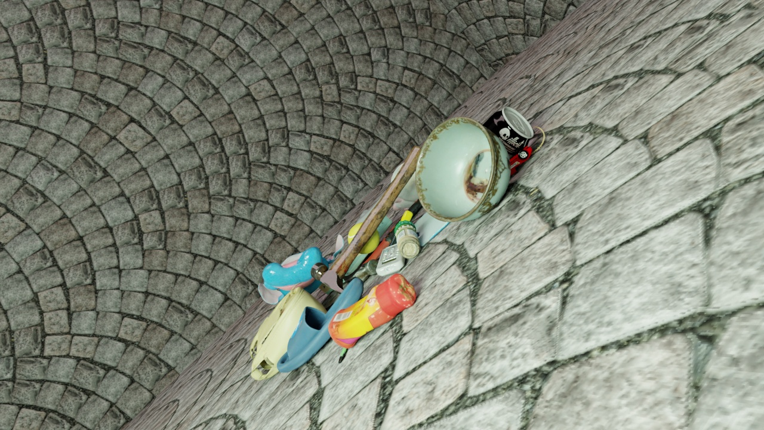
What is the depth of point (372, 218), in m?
1.048
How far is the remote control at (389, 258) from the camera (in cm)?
99.7
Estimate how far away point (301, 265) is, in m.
1.154
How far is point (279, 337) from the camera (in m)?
1.056
